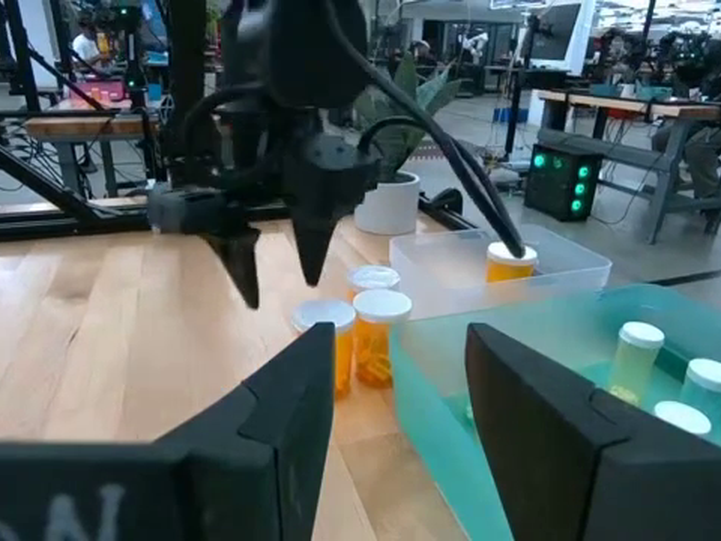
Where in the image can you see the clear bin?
(556, 271)

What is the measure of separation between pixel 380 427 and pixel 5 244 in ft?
1.97

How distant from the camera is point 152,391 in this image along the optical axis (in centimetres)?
38.7

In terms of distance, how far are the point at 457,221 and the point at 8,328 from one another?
0.57 meters

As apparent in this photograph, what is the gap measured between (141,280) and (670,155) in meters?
3.32

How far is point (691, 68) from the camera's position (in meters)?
3.25

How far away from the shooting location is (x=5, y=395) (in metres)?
0.37

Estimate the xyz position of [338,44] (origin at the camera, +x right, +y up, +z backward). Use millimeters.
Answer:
(-12, 127, -269)

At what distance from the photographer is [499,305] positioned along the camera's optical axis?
42.4 cm

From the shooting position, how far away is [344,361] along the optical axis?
380mm

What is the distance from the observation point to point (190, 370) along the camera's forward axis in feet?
1.36

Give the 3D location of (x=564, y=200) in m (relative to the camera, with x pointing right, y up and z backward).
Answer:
(1.447, 0.497, -3.448)

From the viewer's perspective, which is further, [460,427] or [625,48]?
[625,48]

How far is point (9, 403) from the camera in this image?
36.5 centimetres

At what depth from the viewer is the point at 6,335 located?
0.45m

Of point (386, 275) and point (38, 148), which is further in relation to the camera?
point (38, 148)

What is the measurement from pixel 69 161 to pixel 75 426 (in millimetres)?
2214

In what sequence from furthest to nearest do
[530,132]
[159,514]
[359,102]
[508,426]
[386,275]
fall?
1. [530,132]
2. [359,102]
3. [386,275]
4. [508,426]
5. [159,514]
